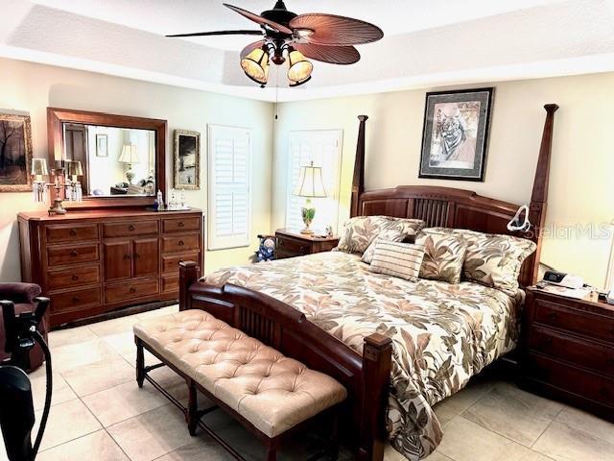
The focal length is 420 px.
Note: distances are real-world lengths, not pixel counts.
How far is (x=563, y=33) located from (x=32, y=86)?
4.37 meters

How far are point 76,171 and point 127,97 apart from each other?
98 centimetres

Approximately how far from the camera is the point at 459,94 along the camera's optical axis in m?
3.93

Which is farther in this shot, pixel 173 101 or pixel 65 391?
pixel 173 101

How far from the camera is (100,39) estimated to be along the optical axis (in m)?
3.66

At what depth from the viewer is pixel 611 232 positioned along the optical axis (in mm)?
3188

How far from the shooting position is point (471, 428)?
266cm

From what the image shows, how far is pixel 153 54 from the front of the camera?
13.1ft

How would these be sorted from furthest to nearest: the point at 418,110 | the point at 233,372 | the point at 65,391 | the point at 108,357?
the point at 418,110 → the point at 108,357 → the point at 65,391 → the point at 233,372

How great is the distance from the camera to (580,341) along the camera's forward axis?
2869mm

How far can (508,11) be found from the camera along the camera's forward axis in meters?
3.08

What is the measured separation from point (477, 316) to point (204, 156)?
3669 millimetres

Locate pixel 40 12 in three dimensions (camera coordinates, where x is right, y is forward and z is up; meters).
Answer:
(-2.08, 3.30, 1.70)

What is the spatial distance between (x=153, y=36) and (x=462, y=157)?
309cm

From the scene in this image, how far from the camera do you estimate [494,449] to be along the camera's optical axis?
246 centimetres

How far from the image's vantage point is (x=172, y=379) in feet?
10.2

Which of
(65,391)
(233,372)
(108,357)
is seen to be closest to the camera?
(233,372)

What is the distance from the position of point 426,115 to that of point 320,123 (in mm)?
1457

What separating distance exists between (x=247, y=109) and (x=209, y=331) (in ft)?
11.6

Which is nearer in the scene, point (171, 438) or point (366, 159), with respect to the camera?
point (171, 438)

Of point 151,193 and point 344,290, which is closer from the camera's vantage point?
point 344,290

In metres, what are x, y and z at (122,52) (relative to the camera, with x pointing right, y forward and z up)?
(-1.67, 3.82, 1.61)

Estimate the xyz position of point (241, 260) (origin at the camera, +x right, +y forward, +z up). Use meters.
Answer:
(-0.89, 5.74, -0.41)
